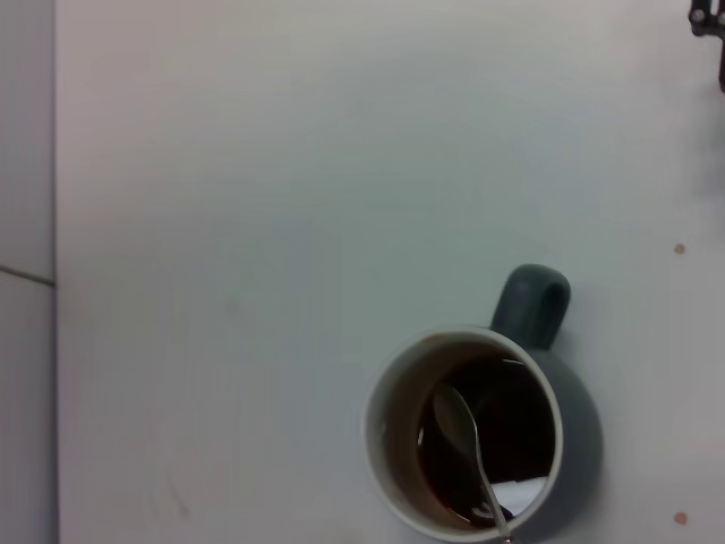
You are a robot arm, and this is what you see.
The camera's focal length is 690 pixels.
[request] Is the spot at pixel (x=381, y=139) or the cup at (x=397, y=452) the nearer one?
[reply] The cup at (x=397, y=452) is closest.
[request] Is the spot at pixel (x=612, y=68) or the spot at pixel (x=656, y=483) the nearer one?
[reply] The spot at pixel (x=656, y=483) is closest.
[request] Is the spoon bowl at (x=454, y=418) or the spot at pixel (x=262, y=340) the nearer one?
[reply] The spoon bowl at (x=454, y=418) is closest.
[request] What's the as-the-crow-flies distance from the spoon bowl at (x=454, y=418) to the cup at (x=397, y=452) (millimeters)?
[reply] Roughly 32 mm.
[request] dist the spot at pixel (x=656, y=483) to the spot at pixel (x=649, y=226) (millimeters)?
[reply] They're about 119 mm apart.
